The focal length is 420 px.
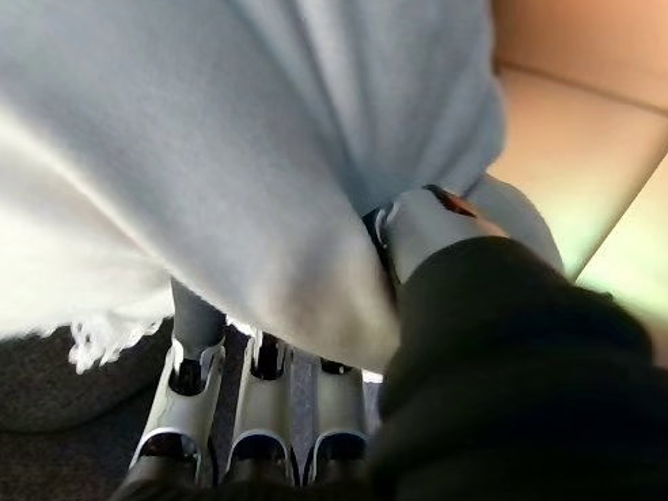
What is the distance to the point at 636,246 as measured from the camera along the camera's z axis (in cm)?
93.5

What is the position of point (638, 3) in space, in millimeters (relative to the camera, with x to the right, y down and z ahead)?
(507, -412, 748)

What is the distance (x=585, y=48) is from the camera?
2.680 feet

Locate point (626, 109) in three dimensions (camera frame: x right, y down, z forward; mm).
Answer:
(540, -261, 828)

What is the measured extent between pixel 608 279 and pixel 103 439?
106.3 cm

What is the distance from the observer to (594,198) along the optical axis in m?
0.933

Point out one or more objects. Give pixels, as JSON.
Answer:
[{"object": "cloth", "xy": [143, 109]}]

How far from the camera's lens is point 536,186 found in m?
0.986

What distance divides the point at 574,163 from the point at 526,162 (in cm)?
9.2

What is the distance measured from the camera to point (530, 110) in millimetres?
915

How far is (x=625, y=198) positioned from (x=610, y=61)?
0.271 metres

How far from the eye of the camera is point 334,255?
0.302 feet

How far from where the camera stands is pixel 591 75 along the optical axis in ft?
2.732

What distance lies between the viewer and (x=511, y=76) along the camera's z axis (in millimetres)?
904
